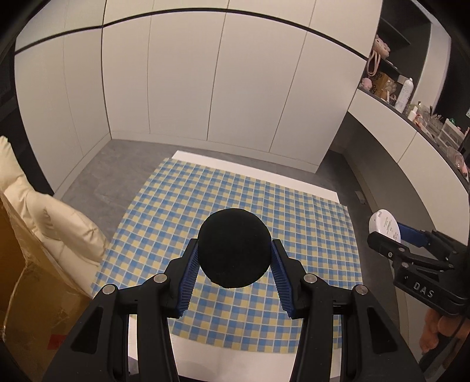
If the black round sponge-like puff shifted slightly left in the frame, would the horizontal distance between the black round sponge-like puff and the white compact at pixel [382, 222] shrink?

no

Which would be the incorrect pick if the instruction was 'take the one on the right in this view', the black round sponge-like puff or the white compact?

the black round sponge-like puff

